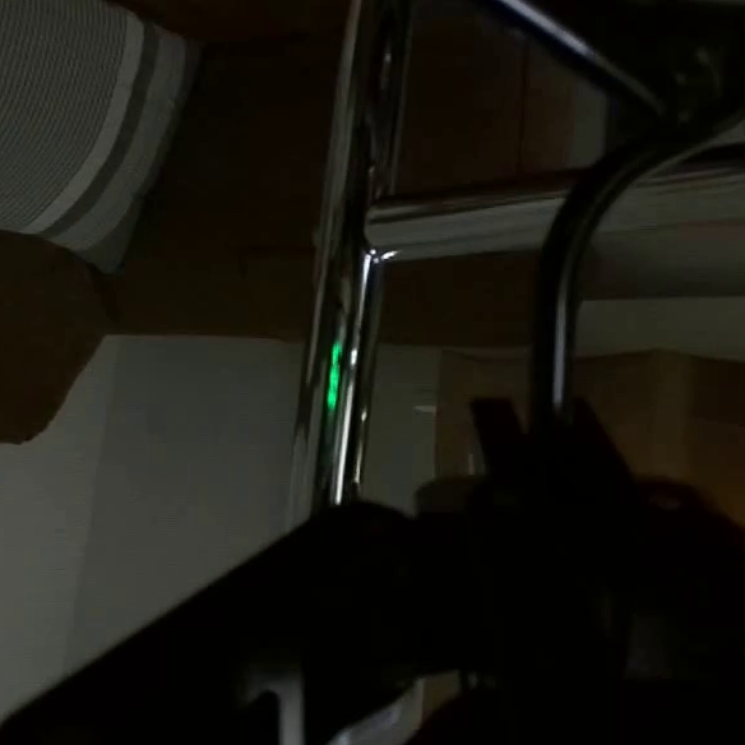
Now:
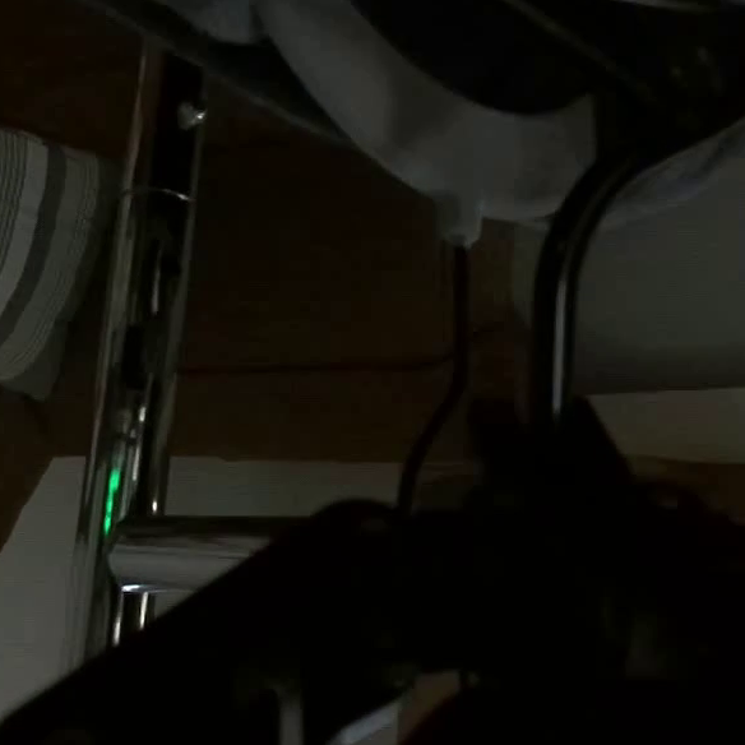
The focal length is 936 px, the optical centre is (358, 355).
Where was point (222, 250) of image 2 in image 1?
[305, 135]
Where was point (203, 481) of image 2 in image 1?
[229, 373]
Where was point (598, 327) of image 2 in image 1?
[629, 237]
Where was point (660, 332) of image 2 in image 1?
[687, 244]
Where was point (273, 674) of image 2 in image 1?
on the gripper
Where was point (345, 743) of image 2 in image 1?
on the gripper
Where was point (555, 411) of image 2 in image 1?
on the gripper
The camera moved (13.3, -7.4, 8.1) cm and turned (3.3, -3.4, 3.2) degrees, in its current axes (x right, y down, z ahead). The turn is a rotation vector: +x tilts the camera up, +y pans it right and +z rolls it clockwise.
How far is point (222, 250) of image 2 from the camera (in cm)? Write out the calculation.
In image 1: (305, 135)
Lens distortion: small
Corrected for the turn = (305, 135) rotated by (-3.3, 3.4, -3.2) degrees = (350, 193)
Shift in x = 350 − 222 = 128 px
Pixels from centre = 350 − 358 = -8 px
Depth = (focal length × move right − pixels from centre × move ahead) / shift = (936 × 13.3 − (-8) × 8.1) / 128 = (12448.8 − (-64.8)) / 128 = 12513.6 / 128 = 97.8 cm
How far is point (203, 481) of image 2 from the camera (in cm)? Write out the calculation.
In image 1: (229, 373)
Lens distortion: small
Corrected for the turn = (229, 373) rotated by (-3.3, 3.4, -3.2) degrees = (288, 432)
Shift in x = 288 − 203 = 85 px
Pixels from centre = 288 − 358 = -70 px
Depth = (focal length × move right − pixels from centre × move ahead) / shift = (936 × 13.3 − (-70) × 8.1) / 85 = (12448.8 − (-567)) / 85 = 13015.8 / 85 = 153.1 cm
